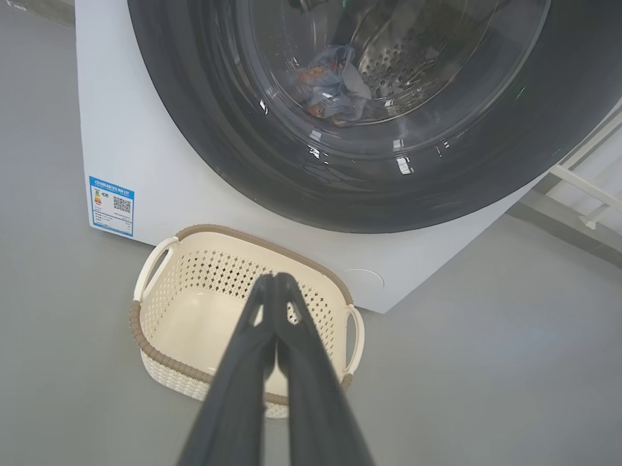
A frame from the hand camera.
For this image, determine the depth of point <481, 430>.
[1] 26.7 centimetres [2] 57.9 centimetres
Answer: [2] 57.9 centimetres
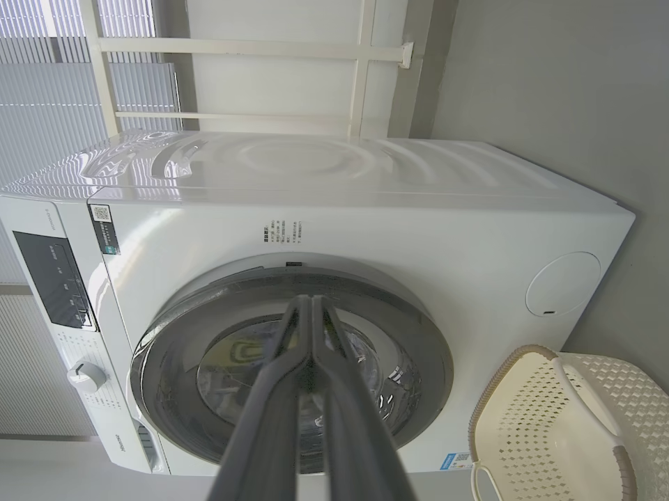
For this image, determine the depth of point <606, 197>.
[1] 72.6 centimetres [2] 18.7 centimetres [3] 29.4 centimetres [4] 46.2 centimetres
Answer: [4] 46.2 centimetres
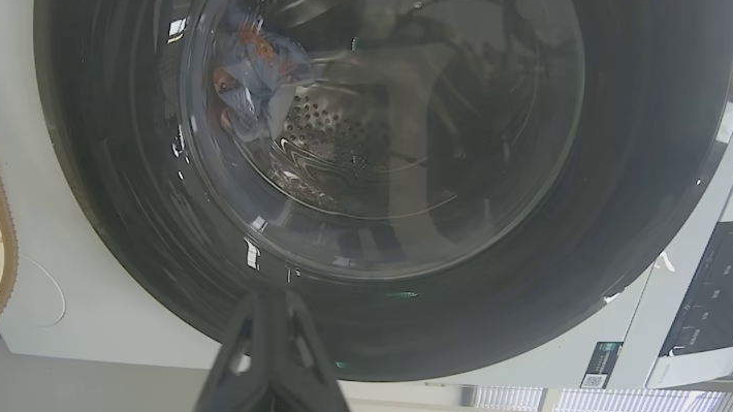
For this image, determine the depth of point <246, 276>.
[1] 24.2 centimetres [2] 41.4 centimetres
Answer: [2] 41.4 centimetres
